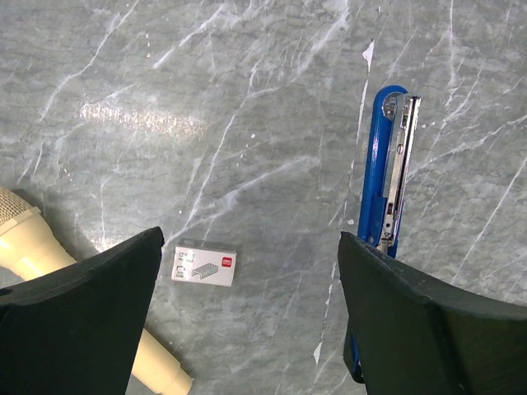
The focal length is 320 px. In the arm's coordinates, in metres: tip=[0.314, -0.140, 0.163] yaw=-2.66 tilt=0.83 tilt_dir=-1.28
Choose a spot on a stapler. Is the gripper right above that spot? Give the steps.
Stapler: pixel (380, 173)
Where the gripper would land: (223, 206)
Error right in the picture ≈ 0.147 m
Error up in the picture ≈ 0.033 m
Picture right, in the arm's axes = (cos(yaw), sin(yaw)) = (cos(-2.66), sin(-2.66)) = (-0.886, -0.463)
Picture up, in the arm's axes = (-sin(yaw), cos(yaw)) = (0.463, -0.886)
Move = error right * picture right + error up * picture up = 0.147 * (-0.886, -0.463) + 0.033 * (0.463, -0.886) = (-0.115, -0.097) m
Goal = tip + move = (0.314, -0.140) + (-0.115, -0.097) = (0.199, -0.237) m
Distance to move = sqrt((-0.115)^2 + (-0.097)^2) = 0.150 m
Lined up (within 0.02 m)? 0.150 >= 0.02, so no
